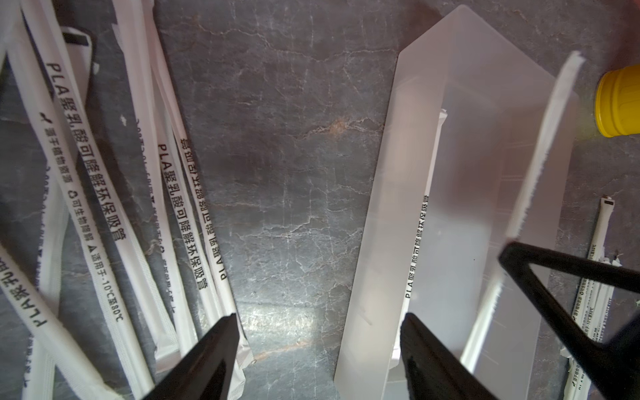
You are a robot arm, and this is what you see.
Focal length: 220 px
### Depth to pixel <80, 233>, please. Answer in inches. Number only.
4.8

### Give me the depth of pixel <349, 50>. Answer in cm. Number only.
18.5

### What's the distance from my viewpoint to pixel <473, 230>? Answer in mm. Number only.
246

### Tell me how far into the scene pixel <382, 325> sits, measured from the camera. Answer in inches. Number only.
6.2

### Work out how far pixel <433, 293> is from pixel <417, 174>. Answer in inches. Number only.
5.5

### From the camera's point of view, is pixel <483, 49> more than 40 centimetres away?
no

